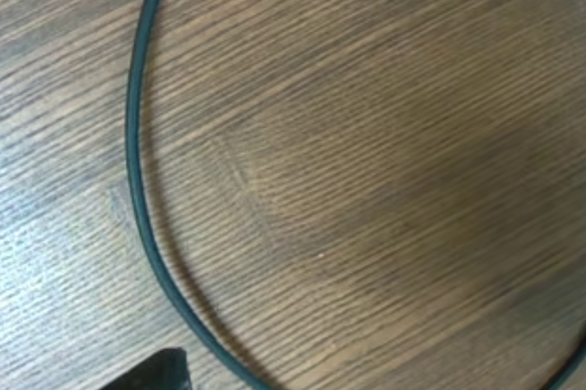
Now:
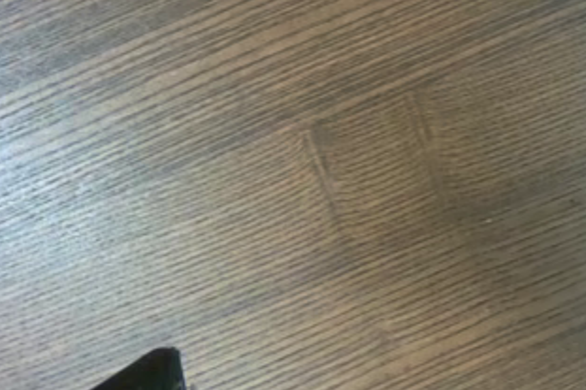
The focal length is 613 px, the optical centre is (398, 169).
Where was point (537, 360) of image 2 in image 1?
[393, 389]
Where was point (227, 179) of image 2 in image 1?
[33, 249]
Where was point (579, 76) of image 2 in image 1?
[395, 99]
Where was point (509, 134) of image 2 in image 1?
[330, 166]
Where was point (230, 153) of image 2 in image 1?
[33, 221]
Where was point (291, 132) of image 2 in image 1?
[96, 192]
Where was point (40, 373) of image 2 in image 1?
out of view
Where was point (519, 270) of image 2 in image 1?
[360, 301]
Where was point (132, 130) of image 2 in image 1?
out of view
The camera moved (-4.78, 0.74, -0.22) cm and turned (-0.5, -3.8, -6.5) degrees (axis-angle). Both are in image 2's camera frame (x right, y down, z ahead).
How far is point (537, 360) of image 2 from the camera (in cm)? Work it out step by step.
In image 1: (393, 389)
Lens distortion: small
Without the rotation = (393, 389) rotated by (0.5, 3.8, 6.5) degrees = (409, 383)
Parallax in x = 409 - 537 = -128 px
Pixels from centre = 409 - 398 = 11 px
Depth = (focal length · move right - pixels from centre · move ahead) / parallax = (613 · (-4.78) - 11 · (-0.22)) / (-128) = (-2930.14 - (-2.42)) / (-128) = -2927.72 / (-128) = 22.9 cm
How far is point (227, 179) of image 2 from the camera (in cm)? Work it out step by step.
In image 1: (33, 249)
Lens distortion: small
Without the rotation = (33, 249) rotated by (0.5, 3.8, 6.5) degrees = (80, 203)
Parallax in x = 80 - 227 = -147 px
Pixels from centre = 80 - 398 = -318 px
Depth = (focal length · move right - pixels from centre · move ahead) / parallax = (613 · (-4.78) - (-318) · (-0.22)) / (-147) = (-2930.14 - 69.96) / (-147) = -3000.1 / (-147) = 20.4 cm
